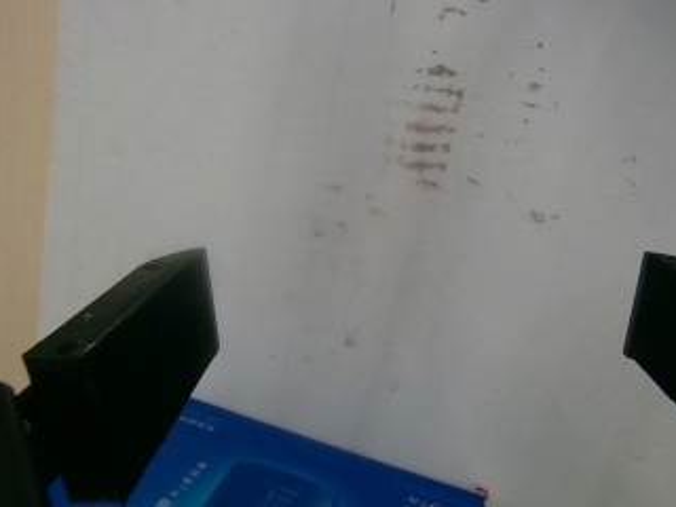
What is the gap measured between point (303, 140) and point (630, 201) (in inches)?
7.80

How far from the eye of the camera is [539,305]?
269 millimetres

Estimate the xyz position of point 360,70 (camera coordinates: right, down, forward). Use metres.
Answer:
(0.014, -0.111, 0.277)

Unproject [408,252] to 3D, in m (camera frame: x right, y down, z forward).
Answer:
(0.045, -0.001, 0.285)

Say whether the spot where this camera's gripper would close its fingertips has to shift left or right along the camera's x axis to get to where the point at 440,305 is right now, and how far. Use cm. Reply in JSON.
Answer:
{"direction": "right", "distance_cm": 4.6}

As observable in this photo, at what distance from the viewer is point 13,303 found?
0.397m

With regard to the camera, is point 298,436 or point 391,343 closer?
point 391,343

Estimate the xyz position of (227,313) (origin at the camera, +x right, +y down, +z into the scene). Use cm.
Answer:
(-7.7, 4.2, 32.7)

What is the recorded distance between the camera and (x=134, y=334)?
0.245 feet

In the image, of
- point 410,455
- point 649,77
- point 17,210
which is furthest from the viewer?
point 17,210

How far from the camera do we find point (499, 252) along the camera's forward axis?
0.271m

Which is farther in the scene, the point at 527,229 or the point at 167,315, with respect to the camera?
the point at 527,229

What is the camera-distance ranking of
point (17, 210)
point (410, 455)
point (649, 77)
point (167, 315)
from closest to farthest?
point (167, 315)
point (649, 77)
point (410, 455)
point (17, 210)

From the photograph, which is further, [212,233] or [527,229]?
[212,233]

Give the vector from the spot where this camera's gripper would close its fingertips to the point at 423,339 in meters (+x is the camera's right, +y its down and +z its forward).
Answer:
(0.036, 0.049, 0.180)

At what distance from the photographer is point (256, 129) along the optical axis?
30.0 cm

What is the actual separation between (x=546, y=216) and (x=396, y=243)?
91mm

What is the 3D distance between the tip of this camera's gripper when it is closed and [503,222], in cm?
17.7

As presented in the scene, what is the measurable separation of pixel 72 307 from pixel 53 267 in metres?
0.034

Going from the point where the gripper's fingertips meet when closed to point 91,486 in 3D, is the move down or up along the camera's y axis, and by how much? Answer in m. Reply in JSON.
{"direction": "down", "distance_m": 0.029}

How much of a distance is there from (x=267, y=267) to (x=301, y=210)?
0.151 feet

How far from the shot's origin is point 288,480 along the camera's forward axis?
0.917 ft

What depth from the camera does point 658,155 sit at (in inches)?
9.44

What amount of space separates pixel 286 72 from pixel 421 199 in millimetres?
117

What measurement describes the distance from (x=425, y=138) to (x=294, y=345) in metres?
0.162

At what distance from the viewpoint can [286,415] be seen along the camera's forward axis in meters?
0.327

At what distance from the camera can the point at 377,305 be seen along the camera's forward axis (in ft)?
0.972
